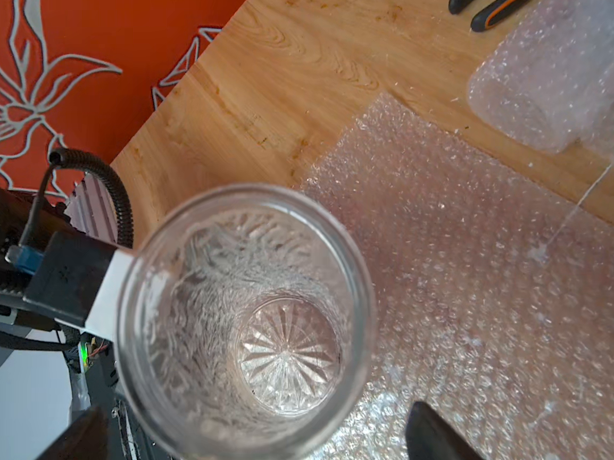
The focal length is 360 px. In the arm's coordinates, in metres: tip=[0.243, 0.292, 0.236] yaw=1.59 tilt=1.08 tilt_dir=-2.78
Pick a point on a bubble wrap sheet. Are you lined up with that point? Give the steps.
Bubble wrap sheet: pixel (533, 322)
Where the gripper would land if lowered vertically: (424, 432)
Error right in the image ~ 0.085 m
Error up in the image ~ 0.062 m
Image right, in the arm's axes = (cos(yaw), sin(yaw)) = (cos(1.59), sin(1.59)) = (-0.019, 1.000)
Image up, in the arm's axes = (-sin(yaw), cos(yaw)) = (-1.000, -0.019)
Move = error right * image right + error up * image up = 0.085 * (-0.019, 1.000) + 0.062 * (-1.000, -0.019) = (-0.064, 0.084) m
Target = tip + move = (0.243, 0.292) + (-0.064, 0.084) = (0.179, 0.376) m
Length of the move = sqrt((-0.064)**2 + 0.084**2) = 0.106 m
Lined up (within 0.02 m)? 0.106 >= 0.02, so no
